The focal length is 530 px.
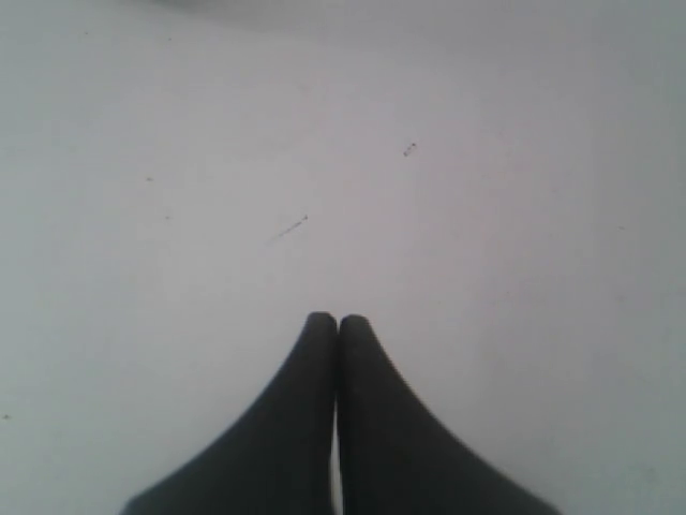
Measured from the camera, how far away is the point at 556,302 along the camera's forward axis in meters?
0.246

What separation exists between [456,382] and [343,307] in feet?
0.198

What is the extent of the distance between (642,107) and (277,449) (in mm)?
270

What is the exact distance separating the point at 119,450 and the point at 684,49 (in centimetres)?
33.6

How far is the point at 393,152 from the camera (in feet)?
0.860

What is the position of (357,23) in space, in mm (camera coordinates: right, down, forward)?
(8, -112, 279)

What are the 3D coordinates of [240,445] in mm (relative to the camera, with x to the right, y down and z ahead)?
(-14, 29, 74)

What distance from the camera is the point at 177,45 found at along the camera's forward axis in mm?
275

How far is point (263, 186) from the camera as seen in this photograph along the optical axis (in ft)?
0.844

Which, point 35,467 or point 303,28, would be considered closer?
point 35,467

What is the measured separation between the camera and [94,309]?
24.2 centimetres

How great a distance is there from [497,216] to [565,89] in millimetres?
77

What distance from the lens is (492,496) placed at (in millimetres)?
64

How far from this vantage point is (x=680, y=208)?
10.11 inches

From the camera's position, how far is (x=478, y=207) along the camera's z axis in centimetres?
25.6

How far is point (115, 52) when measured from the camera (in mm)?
273

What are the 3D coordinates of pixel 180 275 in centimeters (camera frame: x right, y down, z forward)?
(-7.5, 1.8, 24.7)

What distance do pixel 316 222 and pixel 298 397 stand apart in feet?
0.554

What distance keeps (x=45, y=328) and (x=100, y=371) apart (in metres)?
0.032
